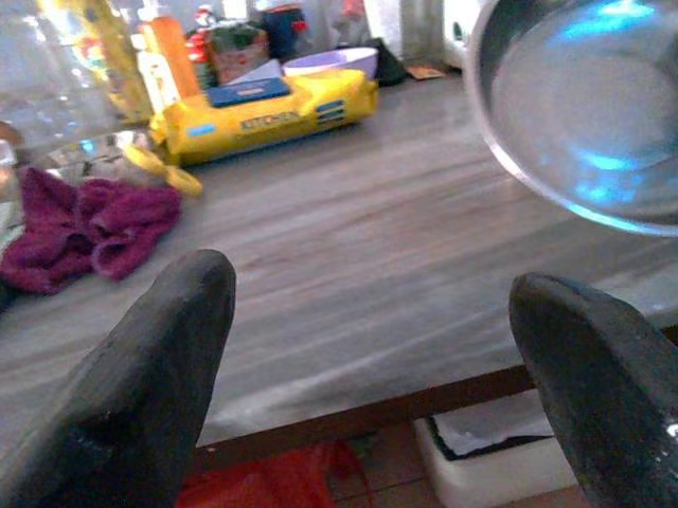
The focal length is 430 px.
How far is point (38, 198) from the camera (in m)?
0.325
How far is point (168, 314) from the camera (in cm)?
7.1
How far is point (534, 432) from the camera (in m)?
0.654
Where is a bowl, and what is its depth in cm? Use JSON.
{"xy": [358, 58], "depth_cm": 59.8}
